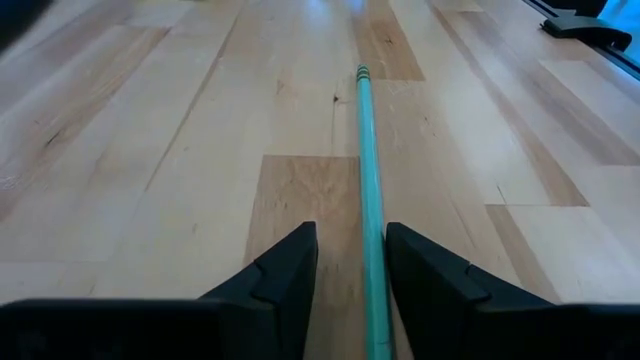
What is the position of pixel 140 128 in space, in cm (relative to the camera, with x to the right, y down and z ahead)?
(-9.6, -2.9, 17.0)

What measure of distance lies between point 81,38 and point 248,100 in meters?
0.152

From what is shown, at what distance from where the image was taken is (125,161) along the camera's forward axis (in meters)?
0.153

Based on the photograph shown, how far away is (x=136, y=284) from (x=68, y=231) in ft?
0.133

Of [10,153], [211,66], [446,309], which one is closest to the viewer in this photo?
[446,309]

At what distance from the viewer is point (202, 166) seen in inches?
6.03

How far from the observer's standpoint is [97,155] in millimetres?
154

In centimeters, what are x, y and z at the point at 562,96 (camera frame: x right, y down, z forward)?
(16.4, -5.9, 21.8)

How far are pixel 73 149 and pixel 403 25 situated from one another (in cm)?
26.6

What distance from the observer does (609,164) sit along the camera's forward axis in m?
0.169

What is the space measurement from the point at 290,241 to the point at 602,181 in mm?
166

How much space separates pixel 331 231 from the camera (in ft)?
0.421

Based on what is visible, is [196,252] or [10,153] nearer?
[196,252]

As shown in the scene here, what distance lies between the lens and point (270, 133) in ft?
0.569

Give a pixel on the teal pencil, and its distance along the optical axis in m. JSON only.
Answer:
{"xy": [367, 190], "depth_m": 0.139}

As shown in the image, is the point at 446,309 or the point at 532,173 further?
the point at 532,173

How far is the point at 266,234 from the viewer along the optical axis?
0.128 m

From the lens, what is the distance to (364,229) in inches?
4.93
